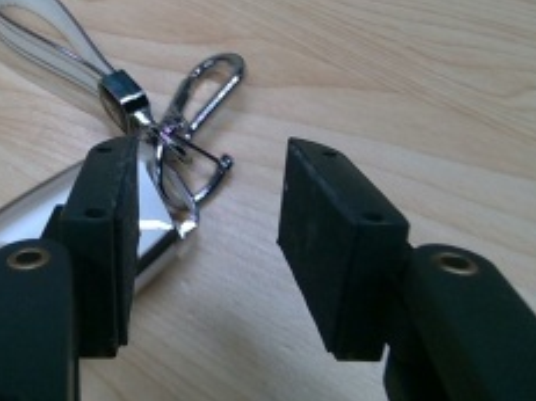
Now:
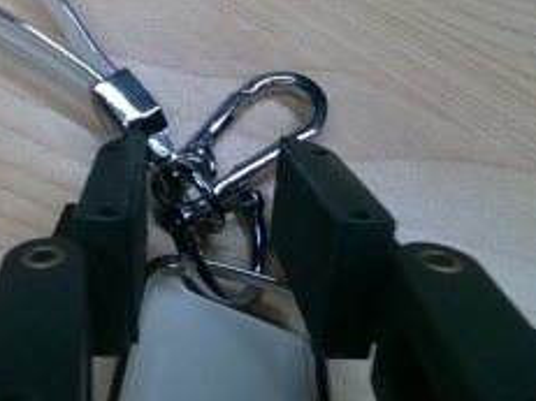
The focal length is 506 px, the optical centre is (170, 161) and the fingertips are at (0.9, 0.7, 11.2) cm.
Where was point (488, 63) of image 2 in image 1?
[357, 31]
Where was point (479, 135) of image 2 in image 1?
[349, 71]
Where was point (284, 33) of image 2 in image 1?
[221, 17]
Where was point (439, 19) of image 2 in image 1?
[326, 7]
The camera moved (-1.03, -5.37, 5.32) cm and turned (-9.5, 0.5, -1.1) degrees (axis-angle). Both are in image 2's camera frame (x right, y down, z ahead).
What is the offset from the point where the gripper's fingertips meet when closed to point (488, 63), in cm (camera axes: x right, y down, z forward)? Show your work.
Same point in image 1: (357, 31)
Lens distortion: small
Corrected for the turn = (357, 31) rotated by (9.5, -0.5, 1.1) degrees = (366, -59)
Parallax in x = 366 − 488 = -122 px
Pixels from centre = 366 − 170 = 196 px
Depth = (focal length × move right − pixels from centre × move ahead) ÷ parallax = (506 × (-1.03) − 196 × 5.32) ÷ (-122) = (-521.18 − 1042.72) ÷ (-122) = -1563.9 ÷ (-122) = 12.8 cm
Right of the camera = (x − centre x) × depth ÷ focal length = (488 − 170) × 12.8 ÷ 506 = 8.0 cm
Down from the camera = (y − centre y) × depth ÷ focal length = (63 − 161) × 12.8 ÷ 506 = -2.5 cm
Offset = (right, down, depth) − fingertips = (8.0, -2.5, 12.8) − (0.9, 0.7, 11.2) = (7.1, -3.2, 1.6) cm
Is that point where the fingertips would close? no
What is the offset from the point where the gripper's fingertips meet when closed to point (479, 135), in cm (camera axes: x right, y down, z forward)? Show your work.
Same point in image 1: (349, 71)
Lens distortion: small
Corrected for the turn = (349, 71) rotated by (9.5, -0.5, 1.1) degrees = (354, -15)
Parallax in y = -15 − 135 = -150 px
Pixels from centre = -15 − 161 = -176 px
Depth = (focal length × move down − pixels from centre × move ahead) ÷ parallax = (506 × (-5.37) − (-176) × 5.32) ÷ (-150) = (-2717.22 − (-936.32)) ÷ (-150) = -1780.9 ÷ (-150) = 11.9 cm
Right of the camera = (x − centre x) × depth ÷ focal length = (479 − 170) × 11.9 ÷ 506 = 7.3 cm
Down from the camera = (y − centre y) × depth ÷ focal length = (135 − 161) × 11.9 ÷ 506 = -0.6 cm
Offset = (right, down, depth) − fingertips = (7.3, -0.6, 11.9) − (0.9, 0.7, 11.2) = (6.4, -1.3, 0.7) cm
Is that point where the fingertips would close? no
